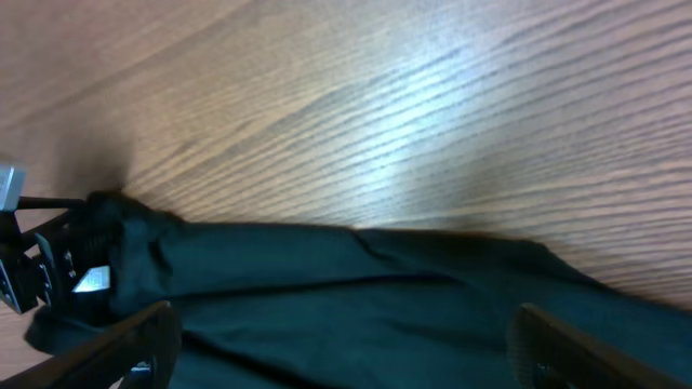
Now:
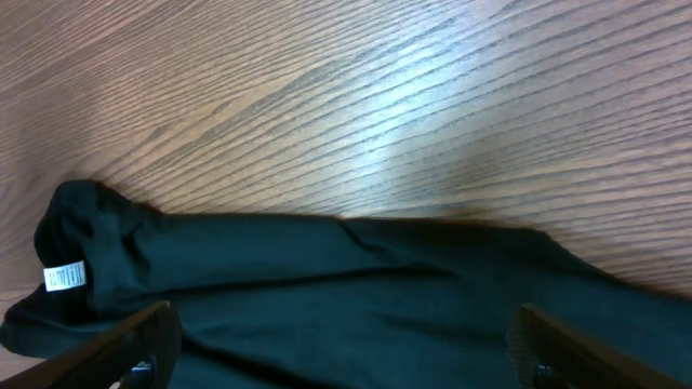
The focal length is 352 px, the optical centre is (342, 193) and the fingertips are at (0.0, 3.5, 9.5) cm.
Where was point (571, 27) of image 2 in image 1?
[564, 59]
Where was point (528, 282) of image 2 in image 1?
[527, 290]
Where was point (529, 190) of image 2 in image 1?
[528, 205]
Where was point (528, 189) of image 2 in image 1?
[527, 204]
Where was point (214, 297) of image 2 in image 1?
[232, 302]
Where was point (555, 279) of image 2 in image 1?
[553, 287]
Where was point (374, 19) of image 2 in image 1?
[387, 49]
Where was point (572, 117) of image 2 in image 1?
[566, 139]
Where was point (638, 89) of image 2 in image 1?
[625, 115]
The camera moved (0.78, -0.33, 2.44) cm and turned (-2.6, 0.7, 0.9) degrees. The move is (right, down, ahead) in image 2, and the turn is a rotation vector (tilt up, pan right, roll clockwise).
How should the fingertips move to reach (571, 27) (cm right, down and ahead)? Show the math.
Same point in image 1: (564, 59)
Lens distortion: small
Corrected for the turn = (564, 59) rotated by (2.6, -0.7, -0.9) degrees = (560, 38)
Shift in x = 560 - 571 = -11 px
Pixels from centre = 560 - 342 = 218 px
Depth = (focal length * move right - pixels from centre * move ahead) / shift = (352 * 0.78 - 218 * 2.44) / (-11) = (274.56 - 531.92) / (-11) = -257.36 / (-11) = 23.4 cm
Right of the camera ~ 15.4 cm
Down from the camera ~ -11.2 cm
From the fingertips = (right, down, depth) - fingertips = (15.4, -11.2, 23.4) - (0.0, 3.5, 9.5) = (15.4, -14.7, 13.9) cm
Is that point where the fingertips would close? no
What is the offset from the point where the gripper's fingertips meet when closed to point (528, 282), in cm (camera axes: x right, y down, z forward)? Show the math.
Same point in image 1: (527, 290)
Lens distortion: small
Corrected for the turn = (527, 290) rotated by (2.6, -0.7, -0.9) degrees = (521, 270)
Shift in y = 270 - 282 = -12 px
Pixels from centre = 270 - 193 = 77 px
Depth = (focal length * move down - pixels from centre * move ahead) / shift = (352 * (-0.33) - 77 * 2.44) / (-12) = (-116.16 - 187.88) / (-12) = -304.04 / (-12) = 25.3 cm
Right of the camera ~ 13.5 cm
Down from the camera ~ 6.5 cm
From the fingertips = (right, down, depth) - fingertips = (13.5, 6.5, 25.3) - (0.0, 3.5, 9.5) = (13.5, 3.0, 15.8) cm
Is that point where the fingertips would close? no
